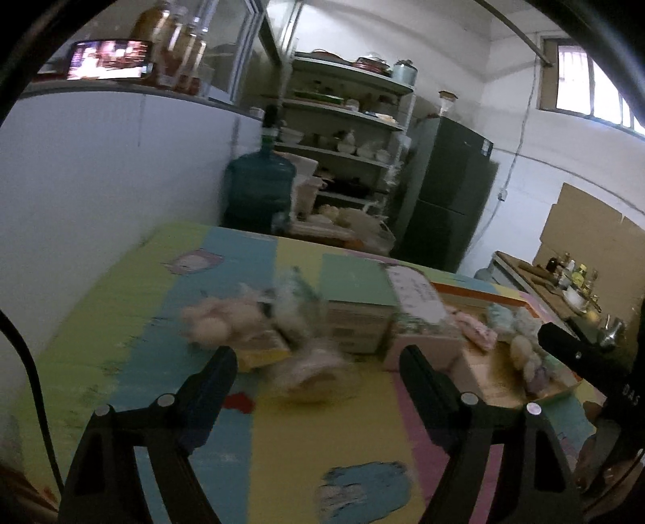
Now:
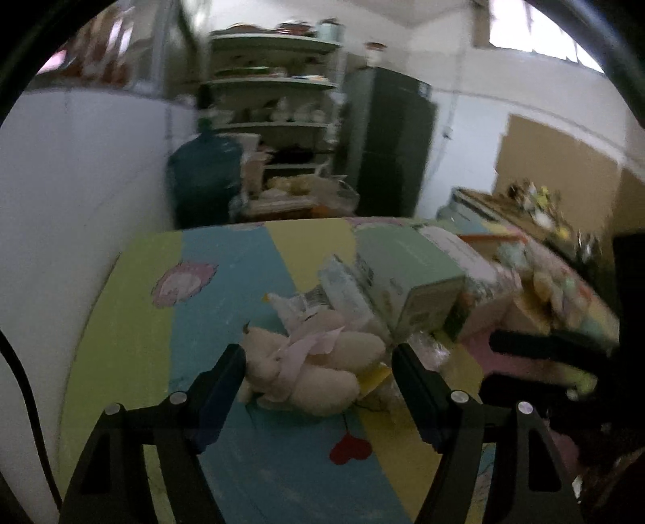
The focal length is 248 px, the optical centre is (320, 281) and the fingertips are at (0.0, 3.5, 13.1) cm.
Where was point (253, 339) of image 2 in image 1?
[211, 309]
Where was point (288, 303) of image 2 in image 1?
[252, 292]
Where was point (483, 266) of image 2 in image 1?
[434, 309]
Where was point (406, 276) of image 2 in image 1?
[332, 292]
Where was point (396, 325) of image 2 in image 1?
[321, 330]
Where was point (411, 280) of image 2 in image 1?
[333, 295]
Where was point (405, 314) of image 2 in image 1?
[326, 323]
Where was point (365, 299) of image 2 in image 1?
[297, 302]
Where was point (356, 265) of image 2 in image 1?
[318, 281]
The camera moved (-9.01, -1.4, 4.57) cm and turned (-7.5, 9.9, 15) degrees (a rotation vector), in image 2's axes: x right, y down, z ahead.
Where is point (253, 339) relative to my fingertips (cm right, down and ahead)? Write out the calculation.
In image 1: (211, 309)
Lens distortion: too large to triangulate
Estimated depth ≈ 13.5 cm
Right of the camera ≈ -3.8 cm
Down from the camera ≈ 3.3 cm
Offset = (right, down, depth) - fingertips = (-3.8, 3.3, 13.5) - (0.0, 3.5, 13.1) = (-3.8, -0.2, 0.4) cm
Between the fingers? maybe
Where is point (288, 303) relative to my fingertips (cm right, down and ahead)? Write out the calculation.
In image 1: (252, 292)
Lens distortion: small
Corrected for the turn = (252, 292) rotated by (7.5, -9.9, -15) degrees = (205, 284)
Parallax in x = 205 - 288 = -83 px
Pixels from centre = 205 - 320 = -115 px
Depth = (focal length × move right - pixels from centre × move ahead) / parallax = (248 × (-9.01) - (-115) × 4.57) / (-83) = (-2234.48 - (-525.55)) / (-83) = -1708.93 / (-83) = 20.6 cm
Right of the camera = (x - centre x) × depth / focal length = (288 - 320) × 20.6 / 248 = -2.7 cm
Down from the camera = (y - centre y) × depth / focal length = (303 - 281) × 20.6 / 248 = 1.8 cm
Offset = (right, down, depth) - fingertips = (-2.7, 1.8, 20.6) - (0.0, 3.5, 13.1) = (-2.7, -1.7, 7.5) cm
Between the fingers? no
